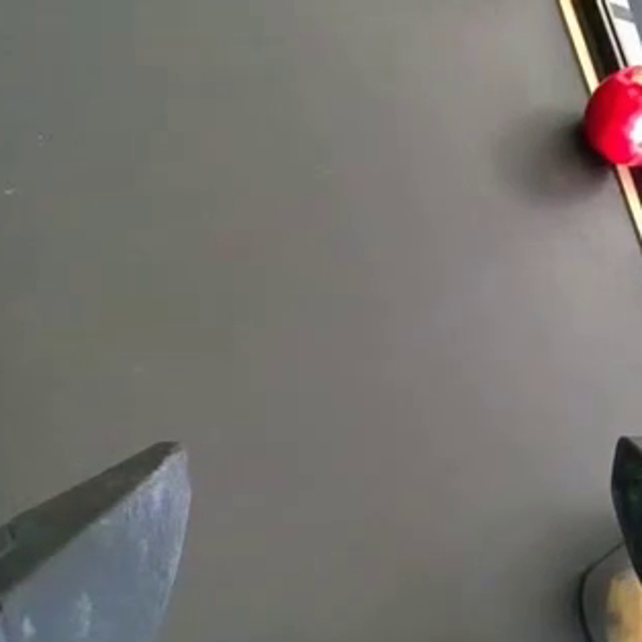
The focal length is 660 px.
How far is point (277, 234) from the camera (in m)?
0.33
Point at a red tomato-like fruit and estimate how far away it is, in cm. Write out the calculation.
Pixel: (638, 121)
Edges: (636, 66), (636, 164)
Span in pixels = 164 - 66 = 98 px
True span ~ 6.6 cm
Depth = focal length * true span / span in pixels = 660 * 6.6 / 98 = 44.4 cm
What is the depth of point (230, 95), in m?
0.34
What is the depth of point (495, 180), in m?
0.43
